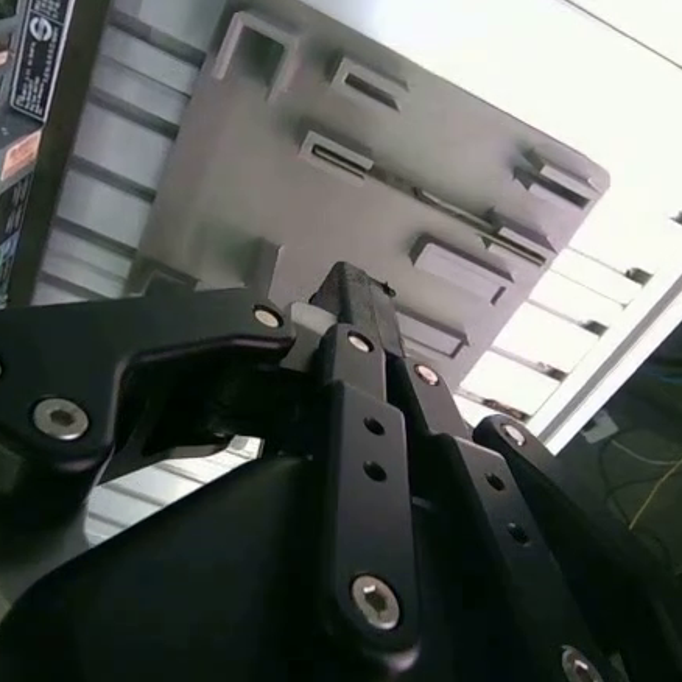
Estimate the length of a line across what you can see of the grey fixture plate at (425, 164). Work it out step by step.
True span ≈ 20.6 cm
Edges: (179, 129), (544, 268)
Span in pixels = √((544 - 179)² + (268 - 129)²) = 391 px
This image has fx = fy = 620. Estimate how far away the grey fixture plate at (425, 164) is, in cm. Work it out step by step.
Depth = focal length · true span / span in pixels = 620 · 20.6 / 391 = 32.7 cm
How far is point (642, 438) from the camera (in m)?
1.457
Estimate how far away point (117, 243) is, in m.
0.363
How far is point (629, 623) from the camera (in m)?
0.092
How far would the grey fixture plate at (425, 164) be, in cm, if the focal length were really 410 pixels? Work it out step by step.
Depth = focal length · true span / span in pixels = 410 · 20.6 / 391 = 21.6 cm
